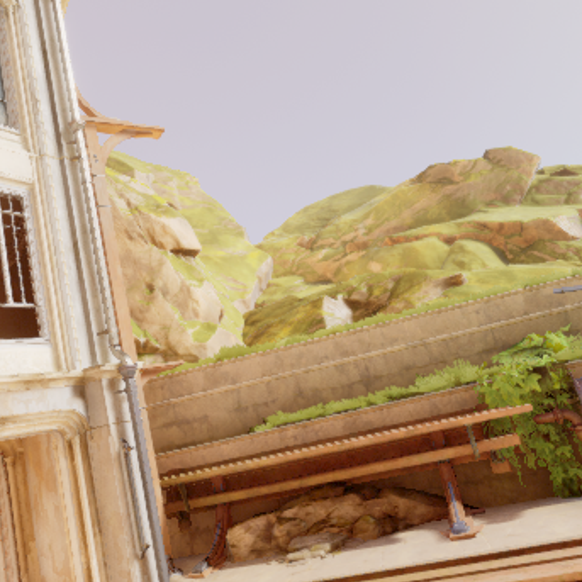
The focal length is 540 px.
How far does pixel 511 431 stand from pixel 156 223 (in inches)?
432

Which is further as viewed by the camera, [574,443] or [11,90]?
[11,90]

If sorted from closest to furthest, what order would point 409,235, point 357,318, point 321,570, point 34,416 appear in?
point 321,570 < point 34,416 < point 357,318 < point 409,235

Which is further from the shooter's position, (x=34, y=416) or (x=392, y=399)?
(x=392, y=399)

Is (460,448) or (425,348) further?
(425,348)

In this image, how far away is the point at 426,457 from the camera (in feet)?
28.7

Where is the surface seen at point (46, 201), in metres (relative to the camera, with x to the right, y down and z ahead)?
(-4.22, -1.53, 9.14)

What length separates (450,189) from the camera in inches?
906

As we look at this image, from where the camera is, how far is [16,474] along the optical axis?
9.48 meters

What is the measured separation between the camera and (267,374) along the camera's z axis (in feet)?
36.0

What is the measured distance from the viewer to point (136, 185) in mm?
16842

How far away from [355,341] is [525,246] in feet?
33.5

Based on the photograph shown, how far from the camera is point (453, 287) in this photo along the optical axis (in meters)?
15.1

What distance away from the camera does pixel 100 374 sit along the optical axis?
8379mm

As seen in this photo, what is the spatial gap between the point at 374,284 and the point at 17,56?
33.6 ft

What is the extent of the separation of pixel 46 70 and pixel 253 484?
28.0 ft

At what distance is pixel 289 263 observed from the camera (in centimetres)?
2341

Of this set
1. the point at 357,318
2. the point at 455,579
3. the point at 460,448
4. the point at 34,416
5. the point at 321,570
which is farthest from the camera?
the point at 357,318

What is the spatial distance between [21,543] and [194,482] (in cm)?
318

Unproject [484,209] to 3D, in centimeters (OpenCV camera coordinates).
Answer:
(736, -307, 2166)

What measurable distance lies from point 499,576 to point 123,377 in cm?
604

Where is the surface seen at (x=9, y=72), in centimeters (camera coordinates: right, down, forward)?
(-509, -392, 964)

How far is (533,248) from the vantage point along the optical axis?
1823cm
